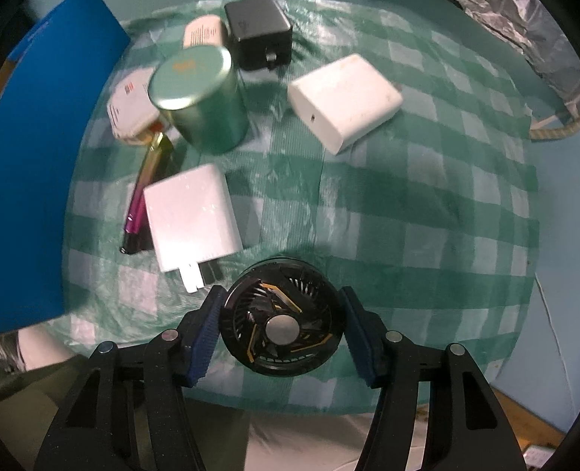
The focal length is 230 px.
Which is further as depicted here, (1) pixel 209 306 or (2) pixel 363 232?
(2) pixel 363 232

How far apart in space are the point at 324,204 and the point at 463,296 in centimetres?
11.7

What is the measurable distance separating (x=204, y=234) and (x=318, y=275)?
53 millimetres

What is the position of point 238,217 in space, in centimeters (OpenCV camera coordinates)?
(-2.7, -1.0, 11.8)

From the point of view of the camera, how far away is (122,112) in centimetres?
10.0

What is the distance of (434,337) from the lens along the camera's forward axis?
0.395 feet

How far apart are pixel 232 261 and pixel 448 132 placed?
0.544ft

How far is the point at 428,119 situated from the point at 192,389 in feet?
0.777

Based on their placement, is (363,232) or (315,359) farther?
(363,232)

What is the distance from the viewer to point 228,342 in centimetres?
9.8

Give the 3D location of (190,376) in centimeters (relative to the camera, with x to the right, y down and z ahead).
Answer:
(-3.2, 4.6, 5.9)

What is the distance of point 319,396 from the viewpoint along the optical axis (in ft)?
0.386

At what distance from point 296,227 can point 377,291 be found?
58 millimetres

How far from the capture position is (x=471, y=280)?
0.397 feet

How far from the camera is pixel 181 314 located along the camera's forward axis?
116mm

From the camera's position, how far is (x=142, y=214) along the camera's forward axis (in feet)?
0.346

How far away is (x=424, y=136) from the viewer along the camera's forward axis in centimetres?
12.1

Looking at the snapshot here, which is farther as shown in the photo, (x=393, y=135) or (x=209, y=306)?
(x=393, y=135)

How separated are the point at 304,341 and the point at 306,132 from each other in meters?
0.109

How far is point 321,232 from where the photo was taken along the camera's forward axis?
11.8 cm

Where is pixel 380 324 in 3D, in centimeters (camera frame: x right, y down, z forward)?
(3.7, 3.6, 8.3)
